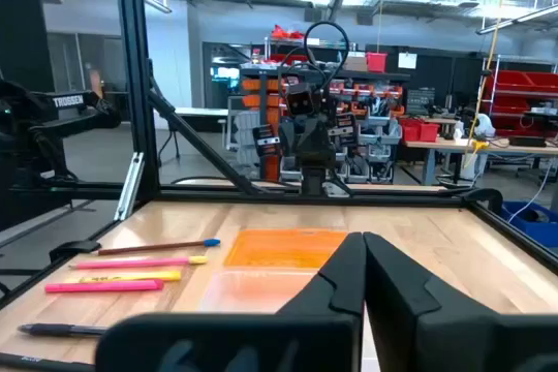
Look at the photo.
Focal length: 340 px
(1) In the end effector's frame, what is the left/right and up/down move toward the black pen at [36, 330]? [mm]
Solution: To line the gripper up with the black pen at [36, 330] in its own frame, it should move 306 millimeters to the left and 197 millimeters down.
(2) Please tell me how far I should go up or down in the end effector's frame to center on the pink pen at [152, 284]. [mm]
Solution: The gripper's vertical error to the pink pen at [152, 284], expressed in its own frame, is 206 millimeters down.
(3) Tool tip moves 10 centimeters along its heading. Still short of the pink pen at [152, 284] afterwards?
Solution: Yes
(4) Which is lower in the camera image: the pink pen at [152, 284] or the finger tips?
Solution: The pink pen at [152, 284] is lower in the camera image.
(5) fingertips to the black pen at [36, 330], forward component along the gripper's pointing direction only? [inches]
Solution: Roughly 6.6 inches.
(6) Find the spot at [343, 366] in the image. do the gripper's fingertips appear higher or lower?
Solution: The gripper's fingertips are higher in the image.
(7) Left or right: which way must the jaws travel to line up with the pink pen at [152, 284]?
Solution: I'd say left.
